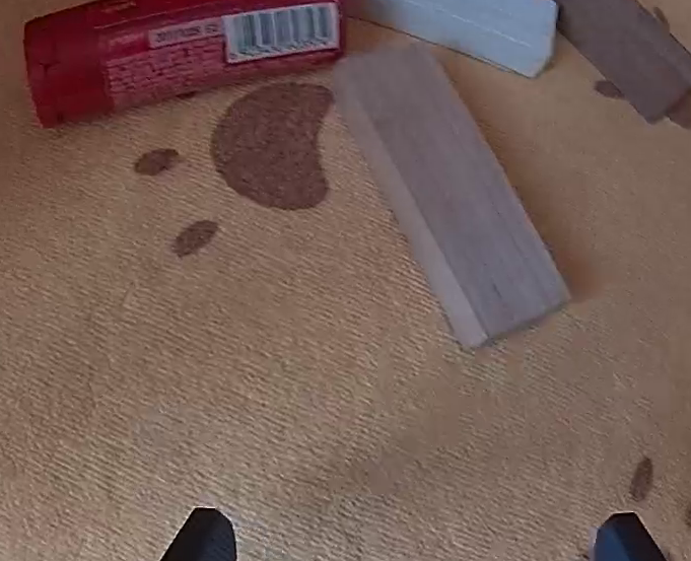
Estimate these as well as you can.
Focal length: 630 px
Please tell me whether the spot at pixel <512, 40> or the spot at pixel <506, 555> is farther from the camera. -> spot at pixel <512, 40>
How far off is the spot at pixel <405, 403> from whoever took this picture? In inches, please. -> 6.2
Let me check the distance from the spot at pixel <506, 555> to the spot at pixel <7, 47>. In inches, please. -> 8.6
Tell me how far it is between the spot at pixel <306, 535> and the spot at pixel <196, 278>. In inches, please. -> 2.8
